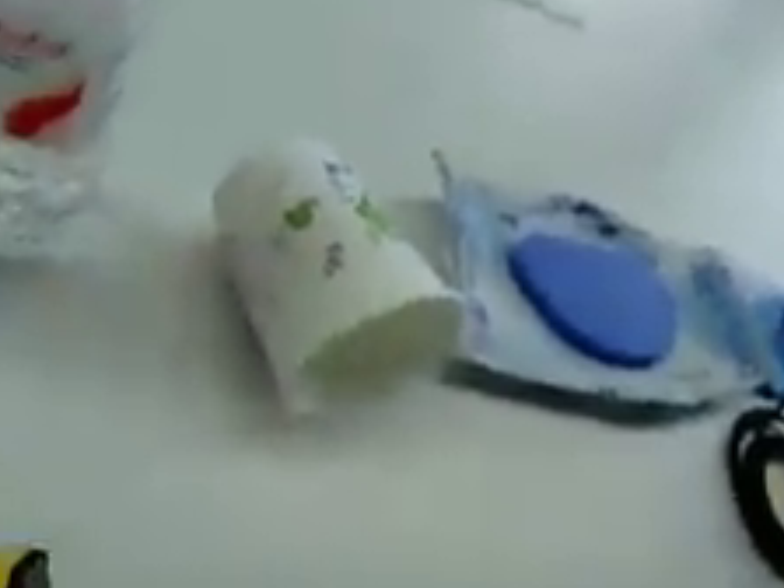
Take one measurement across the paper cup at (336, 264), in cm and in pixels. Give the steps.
Physical size ≈ 5.7 cm
Edges: (242, 306), (399, 237)
Size in pixels = √((399 - 242)² + (306 - 237)²) = 171 px
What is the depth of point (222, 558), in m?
0.21
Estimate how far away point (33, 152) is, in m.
0.19
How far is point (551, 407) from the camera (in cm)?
32.3
